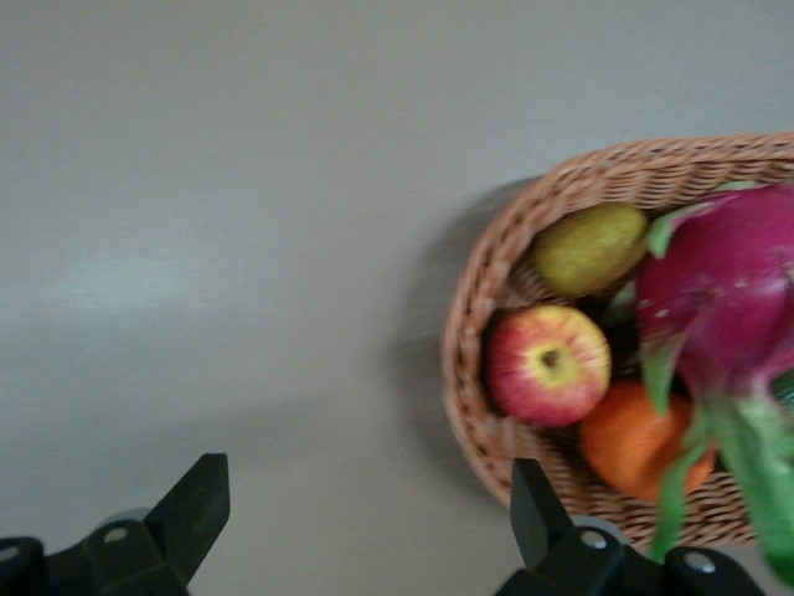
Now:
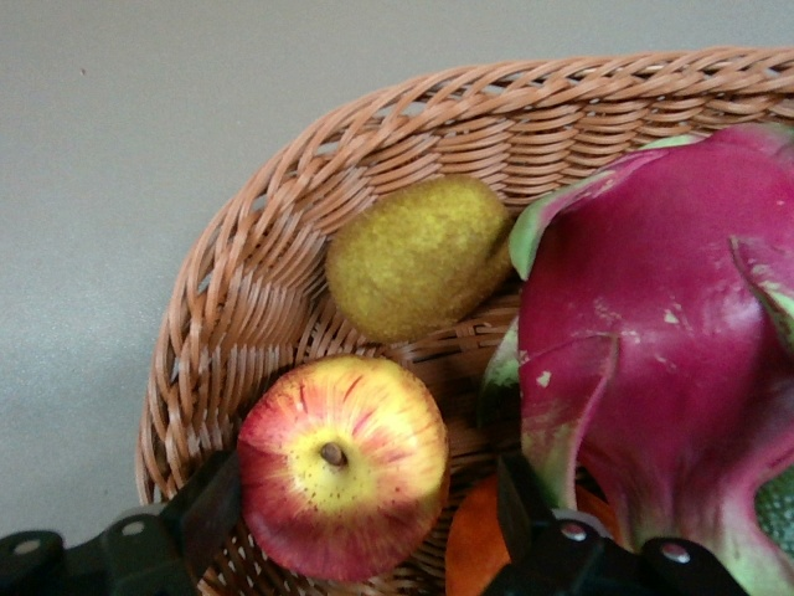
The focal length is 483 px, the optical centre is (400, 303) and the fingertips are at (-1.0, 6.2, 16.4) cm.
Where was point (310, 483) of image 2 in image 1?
[540, 372]
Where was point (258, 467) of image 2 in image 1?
[511, 363]
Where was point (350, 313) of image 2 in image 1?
[553, 279]
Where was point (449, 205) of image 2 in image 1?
[622, 221]
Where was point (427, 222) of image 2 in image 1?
[610, 231]
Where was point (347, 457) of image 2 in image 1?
[561, 359]
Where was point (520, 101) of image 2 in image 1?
[665, 163]
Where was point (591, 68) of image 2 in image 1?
[707, 143]
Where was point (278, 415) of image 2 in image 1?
[521, 336]
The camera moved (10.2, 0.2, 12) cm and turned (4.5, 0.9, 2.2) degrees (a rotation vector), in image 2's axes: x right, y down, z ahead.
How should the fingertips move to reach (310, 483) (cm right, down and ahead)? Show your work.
Match in image 1: (540, 372)
Lens distortion: small
Corrected for the turn = (540, 372) rotated by (-4.5, -0.9, -2.2) degrees = (537, 405)
Disparity in x = 537 − 310 = 227 px
Pixels from centre = 537 − 400 = 137 px
Depth = (focal length × move right − pixels from centre × move ahead) ÷ disparity = (483 × 10.2 − 137 × 12) ÷ 227 = (4926.6 − 1644) ÷ 227 = 3282.6 ÷ 227 = 14.5 cm
Right of the camera = (x − centre x) × depth ÷ focal length = (310 − 400) × 14.5 ÷ 483 = -2.7 cm
Down from the camera = (y − centre y) × depth ÷ focal length = (483 − 303) × 14.5 ÷ 483 = 5.4 cm
From the fingertips = (right, down, depth) − fingertips = (-2.7, 5.4, 14.5) − (-1.0, 6.2, 16.4) = (-1.7, -0.8, -1.9) cm
Would the fingertips close on that exact spot? yes
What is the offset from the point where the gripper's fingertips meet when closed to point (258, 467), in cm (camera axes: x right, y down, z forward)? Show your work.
Match in image 1: (511, 363)
Lens distortion: small
Corrected for the turn = (511, 363) rotated by (-4.5, -0.9, -2.2) degrees = (507, 397)
Disparity in x = 507 − 258 = 249 px
Pixels from centre = 507 − 400 = 107 px
Depth = (focal length × move right − pixels from centre × move ahead) ÷ disparity = (483 × 10.2 − 107 × 12) ÷ 249 = (4926.6 − 1284) ÷ 249 = 3642.6 ÷ 249 = 14.6 cm
Right of the camera = (x − centre x) × depth ÷ focal length = (258 − 400) × 14.6 ÷ 483 = -4.3 cm
Down from the camera = (y − centre y) × depth ÷ focal length = (467 − 303) × 14.6 ÷ 483 = 5.0 cm
From the fingertips = (right, down, depth) − fingertips = (-4.3, 5.0, 14.6) − (-1.0, 6.2, 16.4) = (-3.3, -1.2, -1.8) cm
Would the fingertips close on that exact spot? maybe
